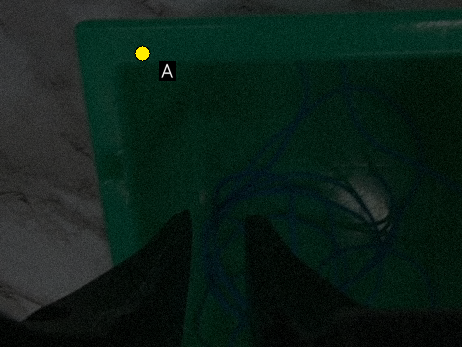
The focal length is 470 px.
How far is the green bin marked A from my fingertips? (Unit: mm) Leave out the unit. 64
